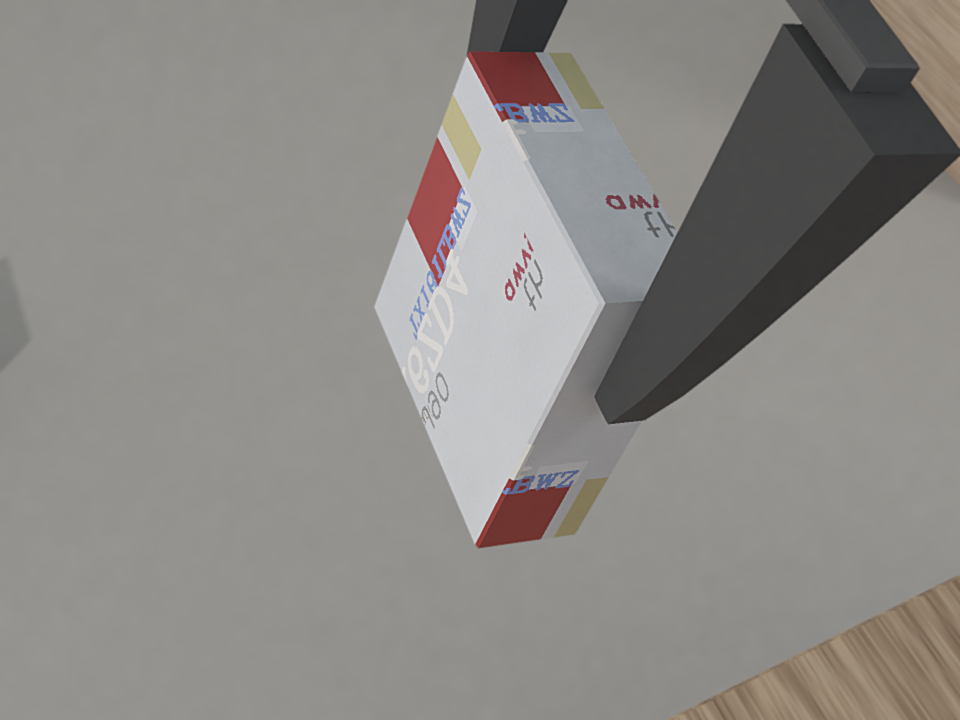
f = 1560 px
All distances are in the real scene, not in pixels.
Operator: Please compute the straight-line distance between point column 559, row 429 and point column 721, row 131.
Robot: My estimate is 1263 mm.
Operator: Point column 721, row 131 closer than the box at column 522, row 292?
Robot: No.
Operator: depth check: point column 881, row 0 vs point column 559, row 429, which is farther
Robot: Point column 881, row 0, I'd say.
Operator: Which one is deeper in the image, point column 383, row 312 or point column 517, row 371?
Robot: Point column 383, row 312 is further.
